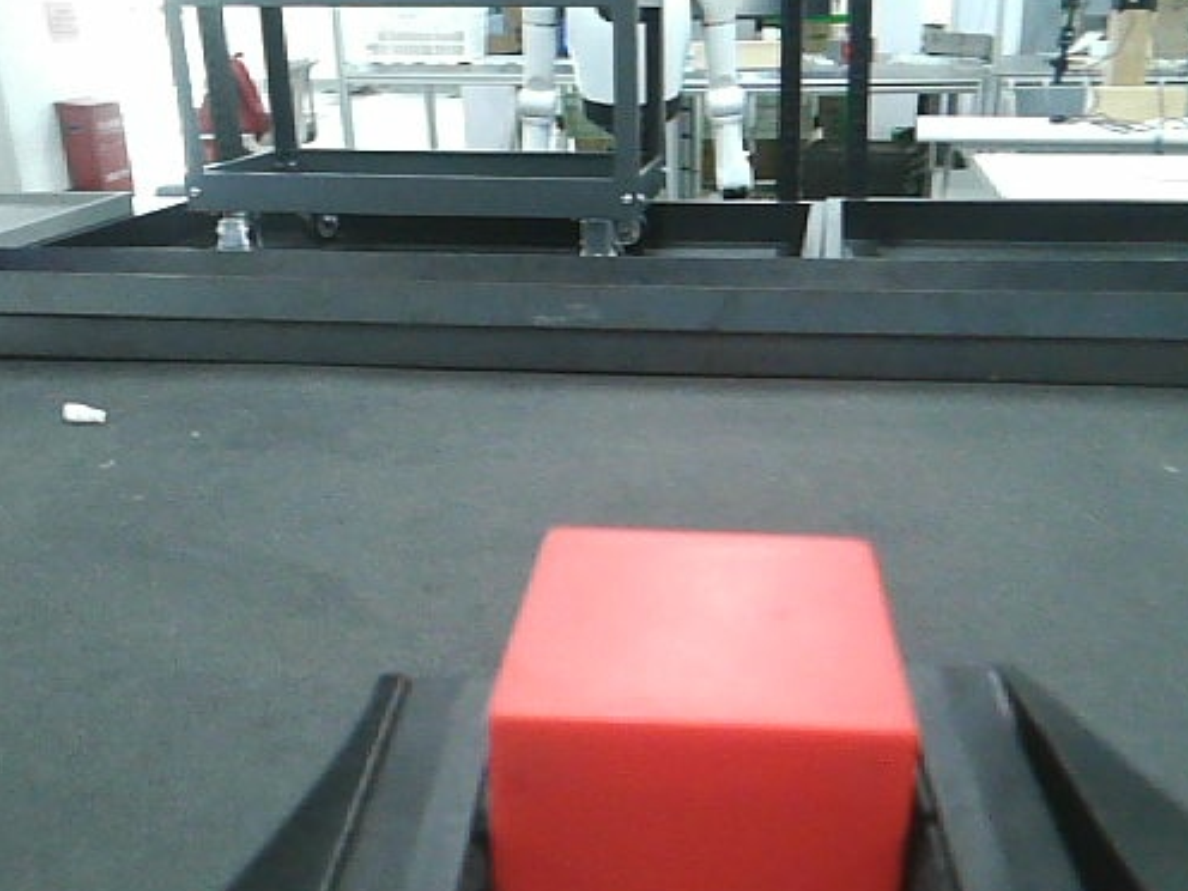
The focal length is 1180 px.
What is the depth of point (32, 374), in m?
1.03
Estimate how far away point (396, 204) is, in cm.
168.4
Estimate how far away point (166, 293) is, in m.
1.03
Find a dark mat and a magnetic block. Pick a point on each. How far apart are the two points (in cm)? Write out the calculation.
Dark mat: pixel (1117, 516), depth ~ 72.9 cm
Magnetic block: pixel (707, 782), depth ~ 8.9 cm
Offset in the image plane ~ 26.5 cm
Depth offset = 72.9 - 8.9 = 64.0 cm
Distance = sqrt(offset in the image plane**2 + depth offset**2) = sqrt(26.5**2 + 64.0**2) = 69.3 cm
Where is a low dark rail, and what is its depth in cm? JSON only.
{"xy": [686, 324], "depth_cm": 98.2}
